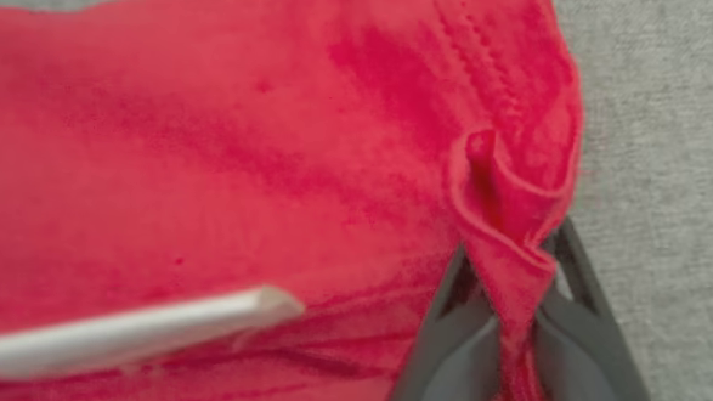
Q1. Could you work out the distance between the garment near (84, 145) and the small white tag near (120, 334), in m?
A1. Approximately 0.04 m

Q2. Where along the depth axis is the small white tag near (120, 334), counting from the camera, in m?
A2. Approximately 0.10 m

Q3. From the camera, how far is the garment near (84, 145), in m?
A3. Approximately 0.12 m

Q4. In three-dimensional space, how far apart are the surface at (15, 295) and the surface at (27, 178), in m?
A4. Approximately 0.02 m

